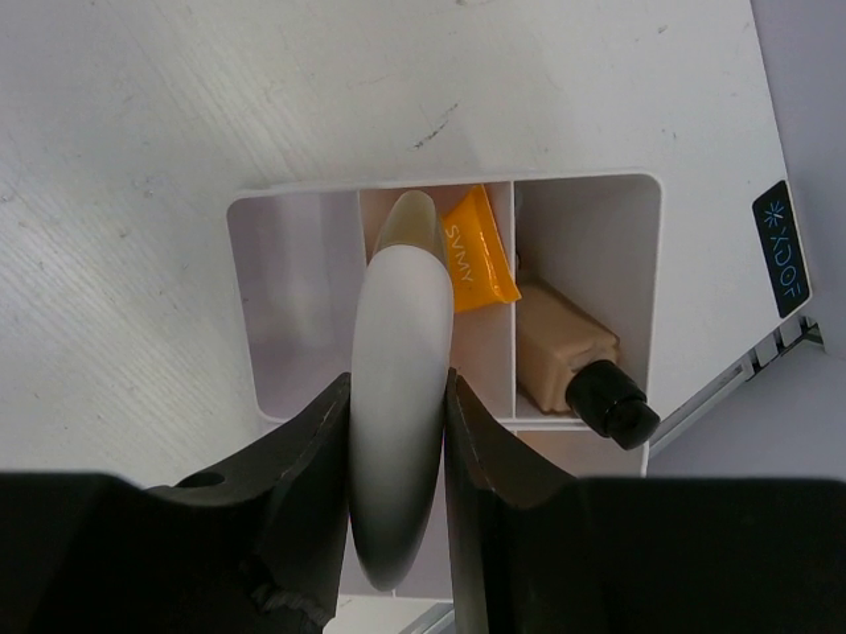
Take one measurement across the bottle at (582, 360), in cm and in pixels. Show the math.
Real size ~ 4.1 cm
Endpoints: (545, 411), (606, 328)
Size in pixels = sqrt((606 - 545)**2 + (411 - 328)**2) = 103 px
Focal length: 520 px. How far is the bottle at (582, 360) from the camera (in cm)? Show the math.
Depth = focal length * real size / size in pixels = 520 * 4.1 / 103 = 20.7 cm
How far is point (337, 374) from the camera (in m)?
0.290
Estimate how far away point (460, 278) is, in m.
0.202
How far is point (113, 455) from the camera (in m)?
0.272
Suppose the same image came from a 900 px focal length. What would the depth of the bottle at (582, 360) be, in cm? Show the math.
Depth = focal length * real size / size in pixels = 900 * 4.1 / 103 = 35.8 cm
